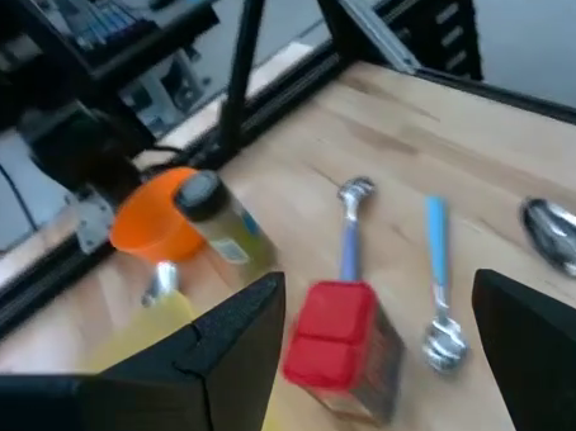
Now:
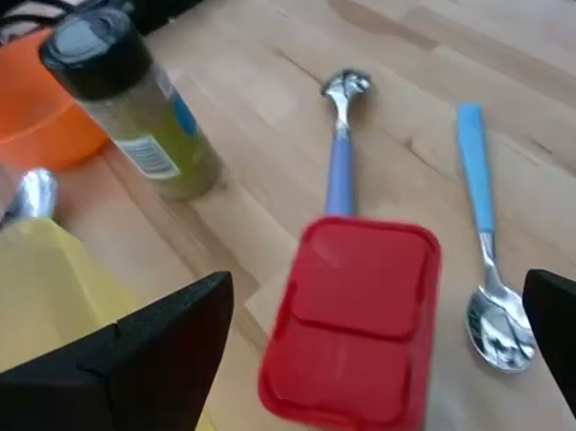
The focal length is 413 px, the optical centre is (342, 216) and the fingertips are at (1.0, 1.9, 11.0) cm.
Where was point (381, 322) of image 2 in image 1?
[341, 333]
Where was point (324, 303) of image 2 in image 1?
[315, 325]
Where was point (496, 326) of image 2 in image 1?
[442, 345]
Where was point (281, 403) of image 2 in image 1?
[292, 375]
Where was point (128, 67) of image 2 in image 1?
[218, 203]
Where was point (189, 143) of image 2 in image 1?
[254, 241]
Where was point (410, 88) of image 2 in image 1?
[400, 186]
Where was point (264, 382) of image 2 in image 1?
[285, 366]
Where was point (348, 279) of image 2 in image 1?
[328, 313]
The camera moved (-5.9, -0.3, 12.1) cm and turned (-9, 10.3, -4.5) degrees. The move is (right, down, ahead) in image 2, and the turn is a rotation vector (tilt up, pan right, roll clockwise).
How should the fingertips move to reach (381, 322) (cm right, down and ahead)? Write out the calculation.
In image 1: (341, 333)
Lens distortion: small
Corrected for the turn = (341, 333) rotated by (9, -10.3, 4.5) degrees = (260, 263)
Parallax in x = 260 - 381 = -121 px
Pixels from centre = 260 - 342 = -82 px
Depth = (focal length * move right - pixels from centre * move ahead) / parallax = (413 * (-5.9) - (-82) * 12.1) / (-121) = (-2436.7 - (-992.2)) / (-121) = -1444.5 / (-121) = 11.9 cm
Right of the camera = (x - centre x) * depth / focal length = (381 - 342) * 11.9 / 413 = 1.1 cm
Down from the camera = (y - centre y) * depth / focal length = (322 - 216) * 11.9 / 413 = 3.1 cm
From the fingertips = (right, down, depth) - fingertips = (1.1, 3.1, 11.9) - (1.0, 1.9, 11.0) = (0.1, 1.2, 0.9) cm
Between the fingers? maybe
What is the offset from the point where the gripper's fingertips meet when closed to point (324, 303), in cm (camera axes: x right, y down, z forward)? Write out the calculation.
In image 1: (315, 325)
Lens distortion: small
Corrected for the turn = (315, 325) rotated by (9, -10.3, 4.5) degrees = (234, 255)
Parallax in x = 234 - 324 = -90 px
Pixels from centre = 234 - 342 = -108 px
Depth = (focal length * move right - pixels from centre * move ahead) / parallax = (413 * (-5.9) - (-108) * 12.1) / (-90) = (-2436.7 - (-1306.8)) / (-90) = -1129.9 / (-90) = 12.6 cm
Right of the camera = (x - centre x) * depth / focal length = (324 - 342) * 12.6 / 413 = -0.5 cm
Down from the camera = (y - centre y) * depth / focal length = (303 - 216) * 12.6 / 413 = 2.7 cm
From the fingertips = (right, down, depth) - fingertips = (-0.5, 2.7, 12.6) - (1.0, 1.9, 11.0) = (-1.5, 0.8, 1.6) cm
Between the fingers? maybe
